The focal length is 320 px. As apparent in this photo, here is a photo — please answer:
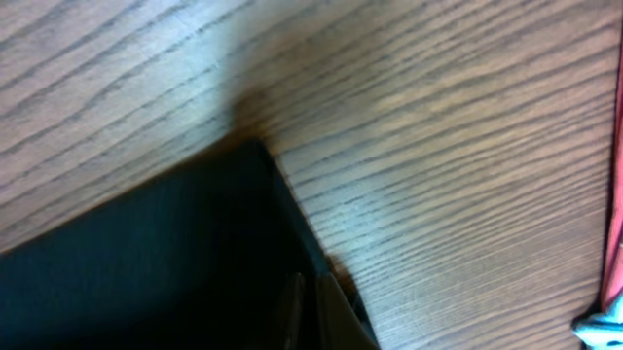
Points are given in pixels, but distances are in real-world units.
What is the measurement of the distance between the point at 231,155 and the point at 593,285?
240 mm

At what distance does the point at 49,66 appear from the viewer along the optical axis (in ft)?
0.385

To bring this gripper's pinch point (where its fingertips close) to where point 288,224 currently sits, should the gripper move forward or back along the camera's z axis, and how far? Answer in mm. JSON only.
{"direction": "forward", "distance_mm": 62}

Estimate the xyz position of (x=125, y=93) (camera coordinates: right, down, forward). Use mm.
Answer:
(-73, -32, 124)

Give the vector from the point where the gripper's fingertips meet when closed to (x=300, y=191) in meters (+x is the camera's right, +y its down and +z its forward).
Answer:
(-0.004, -0.027, 0.057)

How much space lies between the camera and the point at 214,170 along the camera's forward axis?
14.1 centimetres

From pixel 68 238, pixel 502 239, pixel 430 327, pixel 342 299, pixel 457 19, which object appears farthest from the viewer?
pixel 430 327

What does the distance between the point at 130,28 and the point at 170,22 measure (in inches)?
0.58

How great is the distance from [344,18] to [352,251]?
0.113 m

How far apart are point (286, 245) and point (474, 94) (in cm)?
11.3

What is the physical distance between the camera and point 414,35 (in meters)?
0.126

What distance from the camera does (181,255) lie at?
0.158 metres

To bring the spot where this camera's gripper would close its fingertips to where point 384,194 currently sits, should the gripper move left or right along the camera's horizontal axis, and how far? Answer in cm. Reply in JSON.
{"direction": "right", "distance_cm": 3.8}

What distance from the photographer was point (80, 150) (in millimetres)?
132

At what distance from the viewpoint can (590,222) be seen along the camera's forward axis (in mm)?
178

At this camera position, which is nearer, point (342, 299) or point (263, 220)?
point (342, 299)

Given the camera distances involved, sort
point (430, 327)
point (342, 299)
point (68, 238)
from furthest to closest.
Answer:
point (430, 327), point (68, 238), point (342, 299)

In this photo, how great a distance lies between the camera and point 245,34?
0.120 meters

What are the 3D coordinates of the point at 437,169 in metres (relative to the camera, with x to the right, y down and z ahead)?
(0.063, -0.002, 0.153)

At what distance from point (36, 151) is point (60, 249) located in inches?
1.99

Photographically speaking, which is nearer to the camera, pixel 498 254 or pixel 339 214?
pixel 339 214

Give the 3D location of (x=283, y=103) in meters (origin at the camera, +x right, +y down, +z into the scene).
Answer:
(-0.010, -0.029, 0.132)

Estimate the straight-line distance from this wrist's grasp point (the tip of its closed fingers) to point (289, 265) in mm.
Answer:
73

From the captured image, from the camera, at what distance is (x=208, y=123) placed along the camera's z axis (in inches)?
5.24

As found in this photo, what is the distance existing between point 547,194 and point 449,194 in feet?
0.184

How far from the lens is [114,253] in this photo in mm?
154

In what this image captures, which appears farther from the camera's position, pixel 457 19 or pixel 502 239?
pixel 502 239
